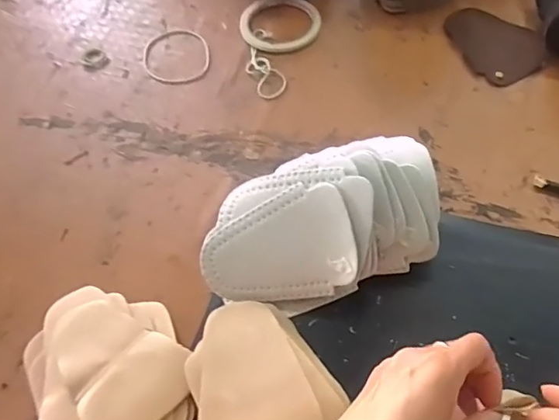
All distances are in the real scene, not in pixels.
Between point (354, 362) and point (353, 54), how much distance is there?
36.9cm

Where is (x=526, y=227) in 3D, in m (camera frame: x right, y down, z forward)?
(0.233, 0.015, 0.440)

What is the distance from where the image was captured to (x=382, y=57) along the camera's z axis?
58.9 cm

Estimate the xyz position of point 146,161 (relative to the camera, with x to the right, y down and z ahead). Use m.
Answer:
(-0.127, -0.045, 0.560)

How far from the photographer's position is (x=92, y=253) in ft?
1.653

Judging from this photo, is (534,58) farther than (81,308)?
Yes

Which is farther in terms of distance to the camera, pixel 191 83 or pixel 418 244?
pixel 191 83

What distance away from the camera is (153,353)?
0.410 meters

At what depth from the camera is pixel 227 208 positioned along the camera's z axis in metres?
0.434

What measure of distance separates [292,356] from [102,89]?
1.304 ft

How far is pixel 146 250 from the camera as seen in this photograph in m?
0.501

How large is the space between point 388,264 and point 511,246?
112 millimetres

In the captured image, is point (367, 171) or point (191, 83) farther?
point (191, 83)

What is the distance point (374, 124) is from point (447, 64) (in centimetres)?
12.0

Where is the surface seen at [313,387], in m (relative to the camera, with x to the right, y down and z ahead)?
(0.026, 0.129, 0.357)

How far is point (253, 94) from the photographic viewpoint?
1.922 feet

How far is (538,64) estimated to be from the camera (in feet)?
1.788

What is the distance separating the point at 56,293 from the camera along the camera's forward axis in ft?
1.578

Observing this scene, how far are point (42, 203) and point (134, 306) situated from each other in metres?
0.163

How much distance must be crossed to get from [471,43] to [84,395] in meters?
0.525

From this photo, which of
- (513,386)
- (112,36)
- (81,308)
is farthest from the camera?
(112,36)

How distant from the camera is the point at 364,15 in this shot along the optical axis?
0.631 m

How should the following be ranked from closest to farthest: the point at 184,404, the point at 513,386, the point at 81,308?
the point at 513,386 → the point at 184,404 → the point at 81,308
